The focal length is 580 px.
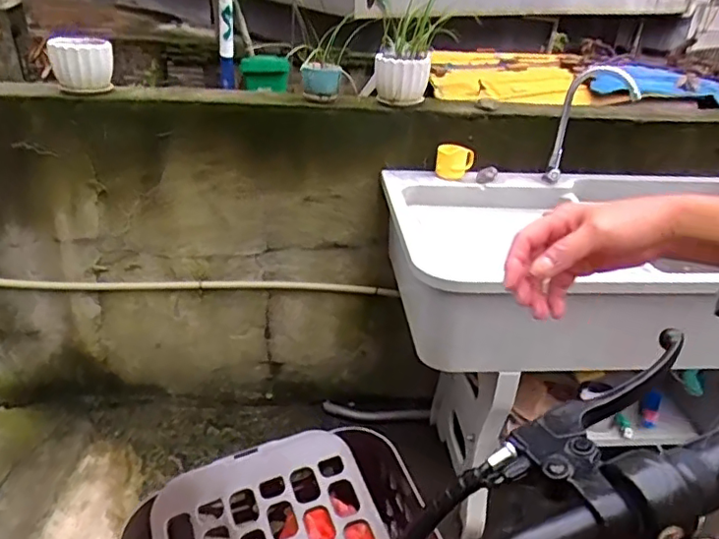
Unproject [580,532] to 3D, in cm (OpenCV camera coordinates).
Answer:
(10.8, 12.8, 28.4)

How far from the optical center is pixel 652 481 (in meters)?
0.289

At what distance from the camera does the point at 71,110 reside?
4.703 feet

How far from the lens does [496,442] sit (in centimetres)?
138.2

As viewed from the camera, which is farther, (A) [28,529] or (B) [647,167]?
(B) [647,167]

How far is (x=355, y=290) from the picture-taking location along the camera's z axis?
1.844 metres

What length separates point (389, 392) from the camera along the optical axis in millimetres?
2086

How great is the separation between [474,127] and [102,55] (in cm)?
101.0

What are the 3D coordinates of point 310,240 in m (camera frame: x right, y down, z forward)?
(-0.148, -0.087, 1.746)

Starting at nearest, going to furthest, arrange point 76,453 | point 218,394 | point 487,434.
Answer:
1. point 487,434
2. point 76,453
3. point 218,394

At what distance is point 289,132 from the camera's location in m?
1.584

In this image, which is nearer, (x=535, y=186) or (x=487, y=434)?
(x=487, y=434)

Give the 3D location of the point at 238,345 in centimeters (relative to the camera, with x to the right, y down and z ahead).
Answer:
(-39.0, 24.6, 187.9)

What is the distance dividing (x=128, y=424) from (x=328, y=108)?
1.172 metres

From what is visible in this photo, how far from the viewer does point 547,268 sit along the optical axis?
0.459 meters

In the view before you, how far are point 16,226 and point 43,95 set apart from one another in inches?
14.31

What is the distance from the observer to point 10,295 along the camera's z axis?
167.2 cm

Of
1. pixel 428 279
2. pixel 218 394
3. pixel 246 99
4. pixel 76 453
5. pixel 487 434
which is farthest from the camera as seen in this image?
pixel 218 394

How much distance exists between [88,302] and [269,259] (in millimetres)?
547

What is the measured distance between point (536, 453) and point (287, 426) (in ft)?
5.906

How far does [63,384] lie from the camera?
1808mm

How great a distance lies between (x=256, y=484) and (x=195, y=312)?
1.153 metres

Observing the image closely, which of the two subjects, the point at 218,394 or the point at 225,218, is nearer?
the point at 225,218
